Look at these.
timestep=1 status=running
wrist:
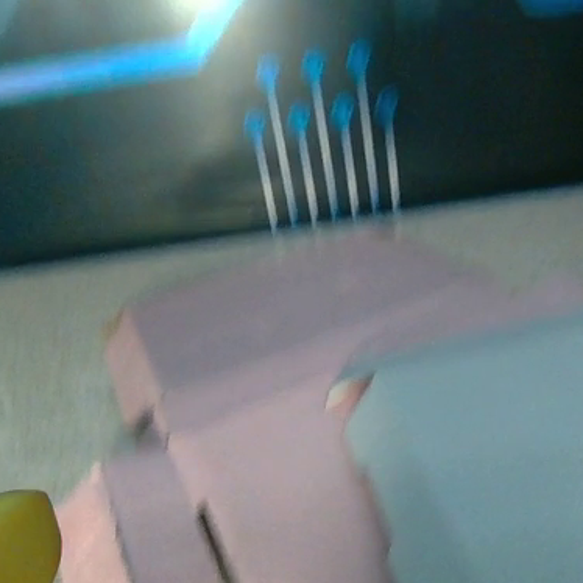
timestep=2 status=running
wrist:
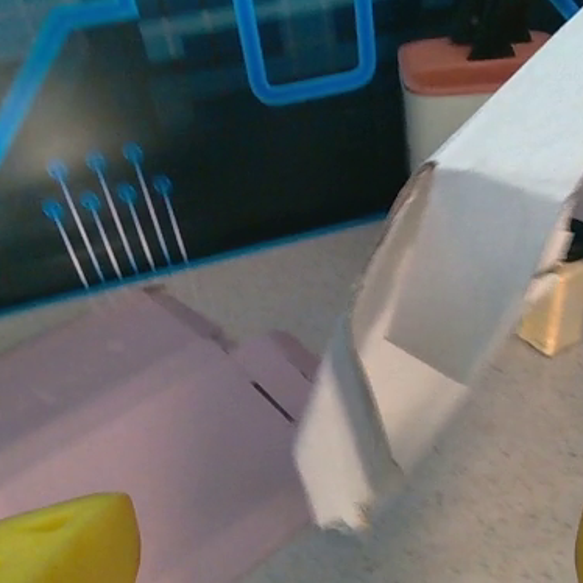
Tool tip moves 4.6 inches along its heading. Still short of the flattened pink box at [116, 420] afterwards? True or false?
true
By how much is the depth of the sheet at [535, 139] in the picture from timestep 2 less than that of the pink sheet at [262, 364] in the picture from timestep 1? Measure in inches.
8.1 inches
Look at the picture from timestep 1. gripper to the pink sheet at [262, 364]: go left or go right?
left
